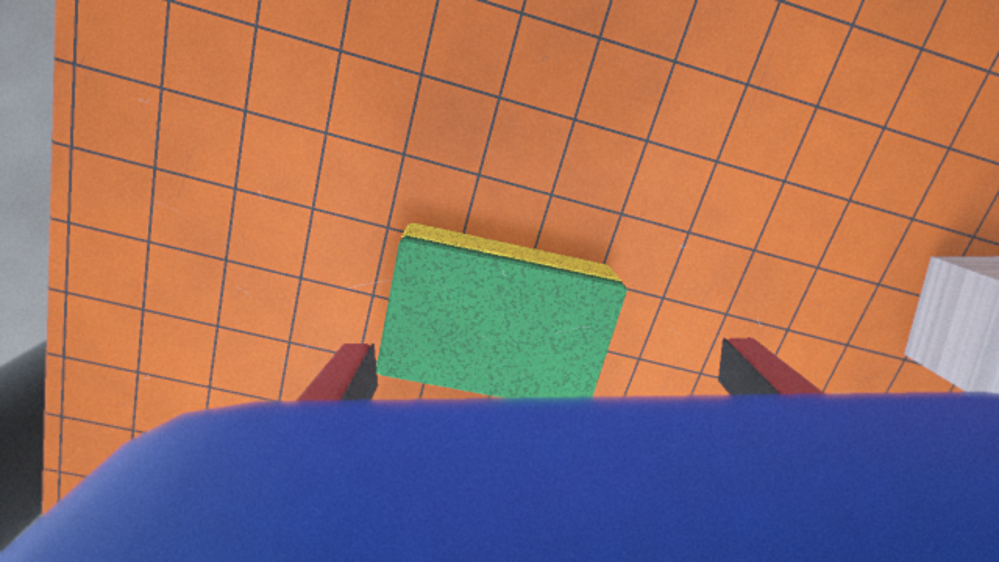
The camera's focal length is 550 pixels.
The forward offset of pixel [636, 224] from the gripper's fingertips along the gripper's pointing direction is 12.4 cm.
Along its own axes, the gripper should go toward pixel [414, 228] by 4.5 cm left and 0.8 cm up.
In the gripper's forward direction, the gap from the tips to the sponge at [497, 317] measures 9.3 cm.
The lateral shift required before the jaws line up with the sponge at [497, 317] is 1.2 cm left.
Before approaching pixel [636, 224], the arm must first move 4.8 cm right and 0.7 cm up.
